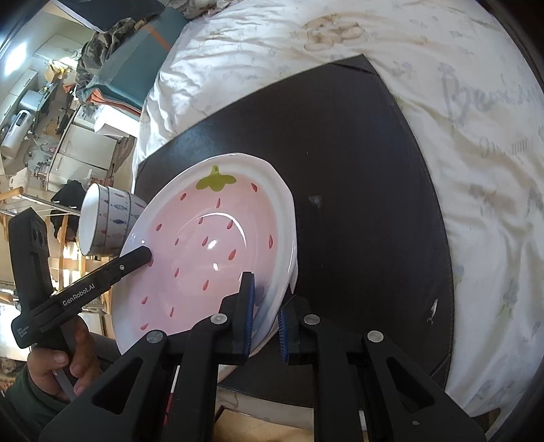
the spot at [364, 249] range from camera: 156 millimeters
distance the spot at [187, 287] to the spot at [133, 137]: 2389 millimeters
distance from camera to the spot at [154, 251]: 199 millimeters
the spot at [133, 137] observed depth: 1832 millimeters
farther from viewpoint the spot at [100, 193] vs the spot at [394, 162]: the spot at [100, 193]
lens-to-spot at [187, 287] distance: 174 millimeters
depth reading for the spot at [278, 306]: 95 millimeters
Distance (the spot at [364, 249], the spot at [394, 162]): 83 millimeters
